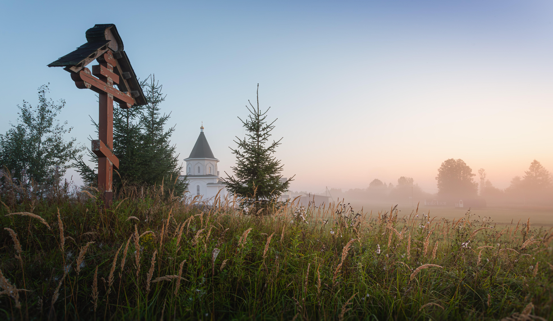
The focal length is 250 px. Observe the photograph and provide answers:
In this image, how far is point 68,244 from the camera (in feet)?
11.1

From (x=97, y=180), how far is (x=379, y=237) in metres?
8.02

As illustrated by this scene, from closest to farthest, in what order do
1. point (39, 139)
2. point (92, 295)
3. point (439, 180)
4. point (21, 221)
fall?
point (92, 295), point (21, 221), point (39, 139), point (439, 180)

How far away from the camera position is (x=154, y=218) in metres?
4.10

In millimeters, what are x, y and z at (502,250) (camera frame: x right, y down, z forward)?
(3067, 1220, 3338)

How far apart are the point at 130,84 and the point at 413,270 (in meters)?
7.07

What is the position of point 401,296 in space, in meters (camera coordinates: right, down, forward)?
(1.36, 1.48, 2.67)

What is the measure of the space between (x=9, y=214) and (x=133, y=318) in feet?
5.15

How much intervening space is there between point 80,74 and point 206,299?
4.75 meters

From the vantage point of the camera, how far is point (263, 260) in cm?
279

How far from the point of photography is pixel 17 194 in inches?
209

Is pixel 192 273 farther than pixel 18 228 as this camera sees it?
No

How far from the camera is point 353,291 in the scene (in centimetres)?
244

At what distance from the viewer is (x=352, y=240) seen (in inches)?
83.4

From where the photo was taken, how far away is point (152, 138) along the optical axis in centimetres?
1029

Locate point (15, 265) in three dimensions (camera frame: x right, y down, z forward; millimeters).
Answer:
(-2999, 1201, 2826)

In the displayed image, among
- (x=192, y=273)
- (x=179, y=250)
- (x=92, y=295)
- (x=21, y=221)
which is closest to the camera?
(x=92, y=295)

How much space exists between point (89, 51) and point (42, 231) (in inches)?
135

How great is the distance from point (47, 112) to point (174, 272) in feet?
79.7

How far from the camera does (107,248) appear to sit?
3.29 meters

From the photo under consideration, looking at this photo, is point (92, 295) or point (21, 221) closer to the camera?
point (92, 295)

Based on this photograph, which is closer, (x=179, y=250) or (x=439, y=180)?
(x=179, y=250)

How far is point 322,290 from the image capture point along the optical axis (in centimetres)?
271
